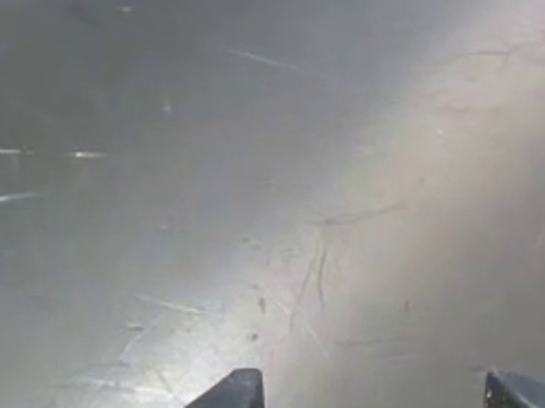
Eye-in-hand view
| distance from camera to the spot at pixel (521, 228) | 0.35 m |
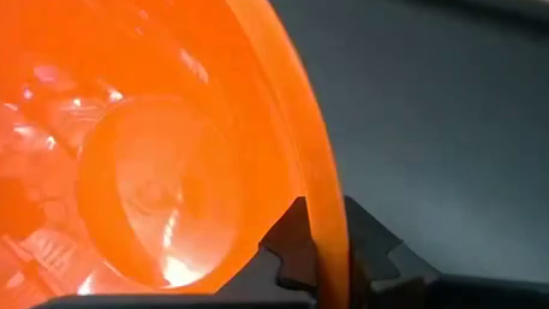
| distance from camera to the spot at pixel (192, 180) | 0.14 m |
